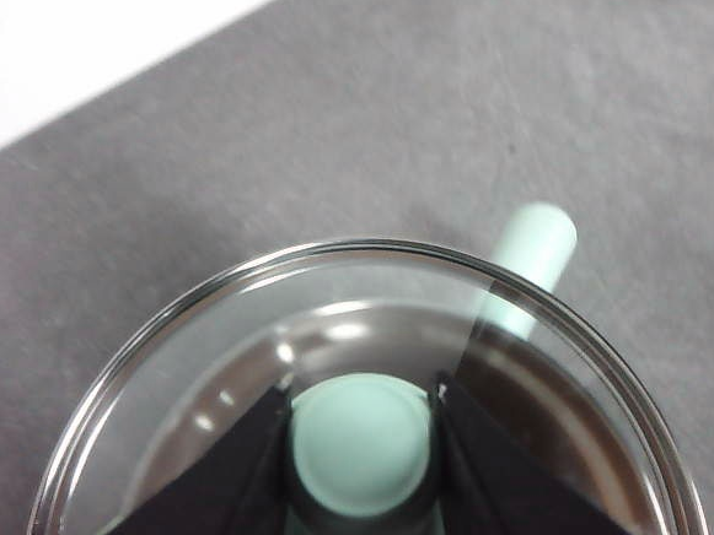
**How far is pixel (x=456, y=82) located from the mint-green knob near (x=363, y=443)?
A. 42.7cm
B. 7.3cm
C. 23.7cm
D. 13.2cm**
A. 42.7cm

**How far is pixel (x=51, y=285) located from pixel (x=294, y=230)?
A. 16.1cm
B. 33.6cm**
A. 16.1cm

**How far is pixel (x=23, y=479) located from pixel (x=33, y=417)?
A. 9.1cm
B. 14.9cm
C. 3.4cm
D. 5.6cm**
C. 3.4cm

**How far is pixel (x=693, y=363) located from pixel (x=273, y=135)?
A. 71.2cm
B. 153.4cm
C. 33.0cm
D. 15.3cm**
C. 33.0cm

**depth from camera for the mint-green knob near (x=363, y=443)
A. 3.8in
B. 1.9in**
A. 3.8in

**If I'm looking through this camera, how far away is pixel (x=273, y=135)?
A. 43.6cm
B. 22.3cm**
A. 43.6cm

